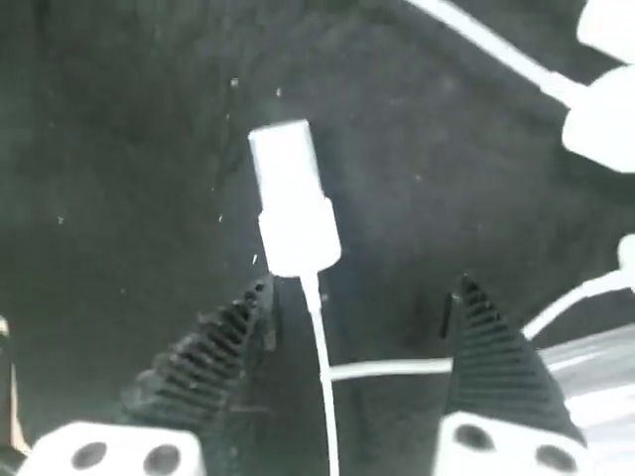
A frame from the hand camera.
In this image, the depth of the spot at 194,391 is roughly 9.1 cm.
The spot at 502,126 has a depth from the camera of 13.7 cm.
In camera coordinates, the spot at 365,52 has a depth of 13.1 cm.
From the viewpoint of this photo, the spot at 290,70 is 13.4 cm away.
Of the spot at 479,353 and the spot at 307,241, the one with the larger depth is the spot at 307,241.
From the viewpoint of this photo, the spot at 38,78 is 13.7 cm away.
